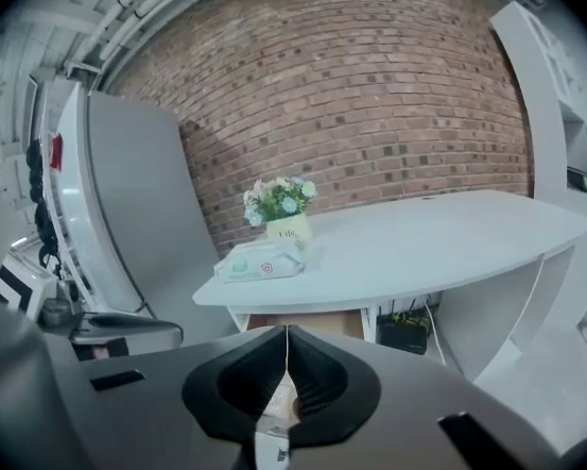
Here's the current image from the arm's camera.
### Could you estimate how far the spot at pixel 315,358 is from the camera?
Around 7.5 centimeters.

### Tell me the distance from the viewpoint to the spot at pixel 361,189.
About 70.4 centimeters from the camera.

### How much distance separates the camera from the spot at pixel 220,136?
72.3 centimeters from the camera.

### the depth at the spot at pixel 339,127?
It's about 63.4 centimeters away.

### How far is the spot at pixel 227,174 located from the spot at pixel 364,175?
Estimated: 67.1 centimeters.

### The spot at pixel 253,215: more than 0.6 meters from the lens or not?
No.

